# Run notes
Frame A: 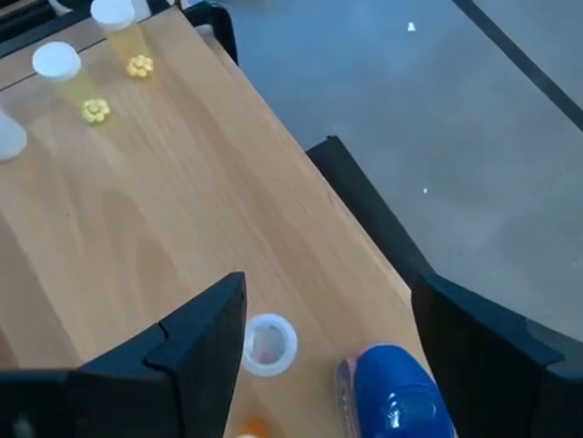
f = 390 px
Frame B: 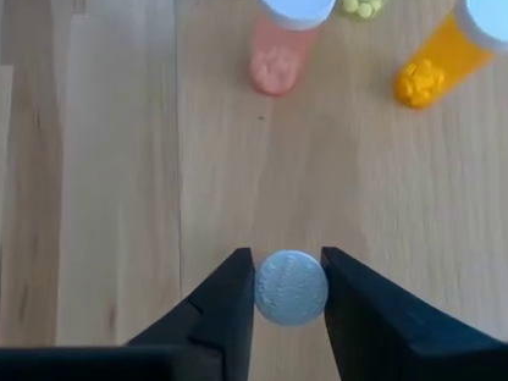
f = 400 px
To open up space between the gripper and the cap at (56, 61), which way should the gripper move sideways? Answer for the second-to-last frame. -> right
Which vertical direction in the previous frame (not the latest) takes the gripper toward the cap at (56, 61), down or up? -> up
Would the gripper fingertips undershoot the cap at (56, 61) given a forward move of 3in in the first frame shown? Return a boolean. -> true
